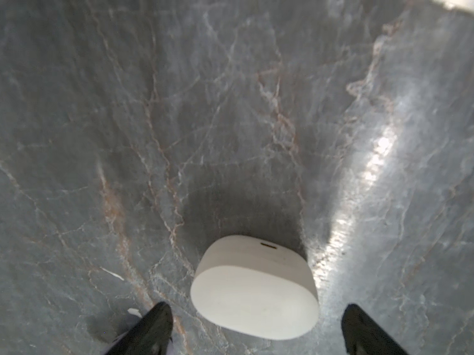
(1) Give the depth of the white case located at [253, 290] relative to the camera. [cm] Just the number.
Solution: 9.1
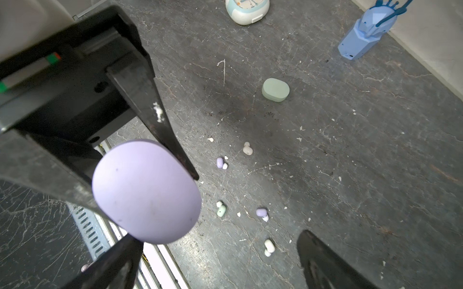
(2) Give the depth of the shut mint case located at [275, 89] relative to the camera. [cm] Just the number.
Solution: 36.0
